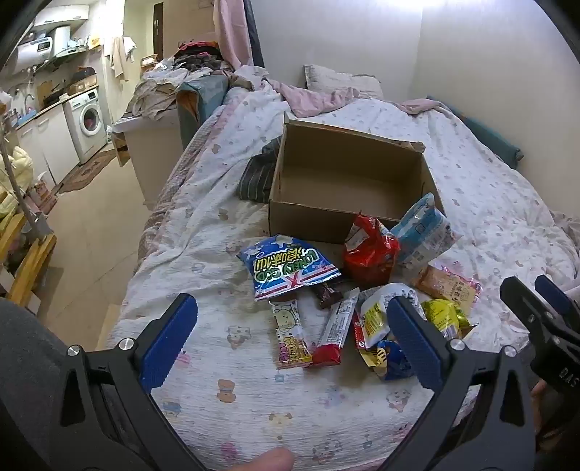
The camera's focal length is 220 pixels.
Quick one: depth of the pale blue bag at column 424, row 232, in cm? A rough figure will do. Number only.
24
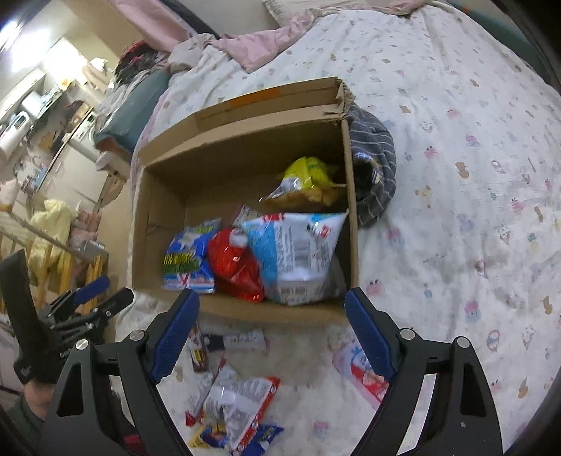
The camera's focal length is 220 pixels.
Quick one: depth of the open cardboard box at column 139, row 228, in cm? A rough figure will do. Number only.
26
